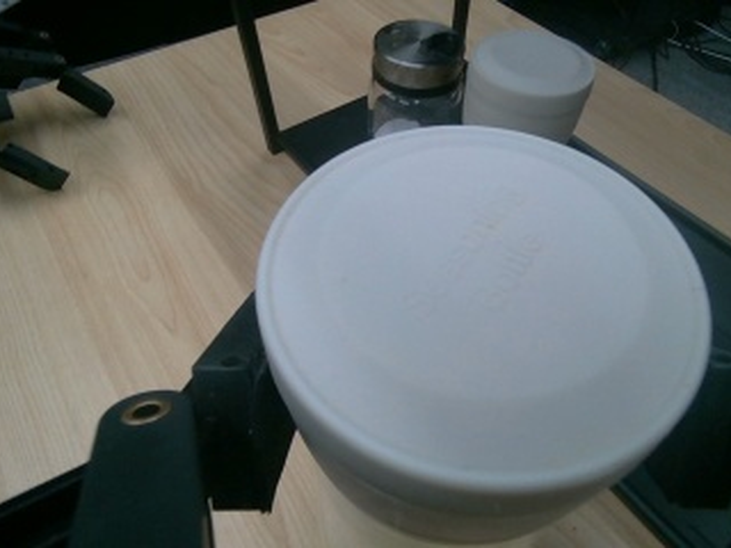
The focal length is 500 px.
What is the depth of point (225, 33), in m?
0.49
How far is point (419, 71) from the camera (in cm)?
26.4
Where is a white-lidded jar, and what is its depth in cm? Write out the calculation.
Pixel: (531, 69)
Edges: (468, 70), (587, 93)
Span in pixels = √((587 − 468)² + (93 − 70)²) = 121 px
Real span ≈ 5.0 cm
Depth = focal length × real span / span in pixels = 500 × 5.0 / 121 = 20.7 cm
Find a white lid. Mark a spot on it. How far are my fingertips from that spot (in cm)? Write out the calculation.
Where the fingertips would meet: pixel (440, 303), depth ≈ 11.2 cm
White lid: pixel (485, 318), depth ≈ 6.9 cm
Ahead = object depth − fingertip depth = 6.9 − 11.2 = -4.3 cm
Right of the fingertips ≈ 0.3 cm
Down from the fingertips ≈ 0.0 cm
Distance = √(ahead² + right² + down²) = √((-4.3)² + 0.3² + 0.0²) = 4.3 cm
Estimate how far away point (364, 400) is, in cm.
6.1
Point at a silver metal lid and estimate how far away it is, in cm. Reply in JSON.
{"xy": [416, 60], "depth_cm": 26.4}
